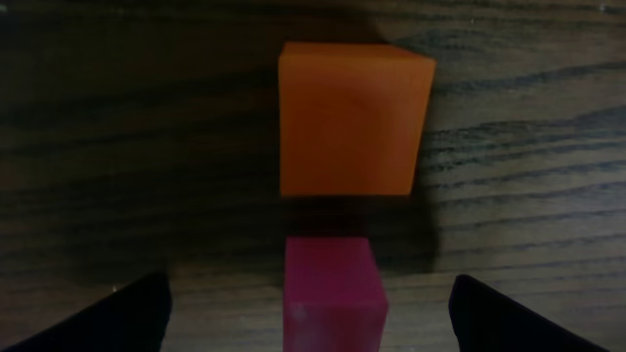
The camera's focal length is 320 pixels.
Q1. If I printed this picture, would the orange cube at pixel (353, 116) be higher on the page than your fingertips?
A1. Yes.

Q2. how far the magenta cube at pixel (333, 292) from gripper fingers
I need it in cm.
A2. Looks like 2.0cm.

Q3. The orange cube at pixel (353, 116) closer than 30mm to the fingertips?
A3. No

